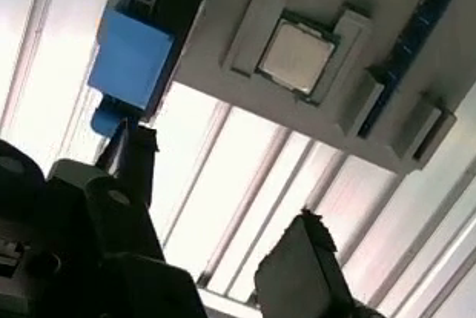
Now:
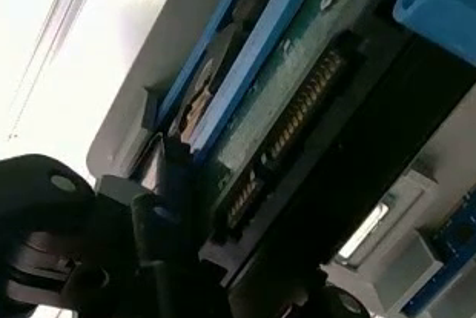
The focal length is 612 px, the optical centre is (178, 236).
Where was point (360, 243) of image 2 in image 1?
[317, 80]
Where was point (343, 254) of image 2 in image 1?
[305, 90]
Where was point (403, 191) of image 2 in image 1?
[345, 30]
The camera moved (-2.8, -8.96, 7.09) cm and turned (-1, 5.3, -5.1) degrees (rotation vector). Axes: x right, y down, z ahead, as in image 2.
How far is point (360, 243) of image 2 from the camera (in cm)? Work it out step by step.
In image 1: (317, 80)
Lens distortion: small
Corrected for the turn = (317, 80) rotated by (1, -5.3, 5.1) degrees = (273, 82)
Shift in y = 82 - 243 = -161 px
Pixels from centre = 82 - 236 = -154 px
Depth = (focal length × move down - pixels from centre × move ahead) / shift = (612 × (-8.96) - (-154) × 7.09) / (-161) = (-5483.52 - (-1091.86)) / (-161) = -4391.66 / (-161) = 27.3 cm
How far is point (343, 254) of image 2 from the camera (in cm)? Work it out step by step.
In image 1: (305, 90)
Lens distortion: small
Corrected for the turn = (305, 90) rotated by (1, -5.3, 5.1) degrees = (260, 90)
Shift in y = 90 - 254 = -164 px
Pixels from centre = 90 - 236 = -146 px
Depth = (focal length × move down - pixels from centre × move ahead) / shift = (612 × (-8.96) - (-146) × 7.09) / (-164) = (-5483.52 - (-1035.14)) / (-164) = -4448.38 / (-164) = 27.1 cm
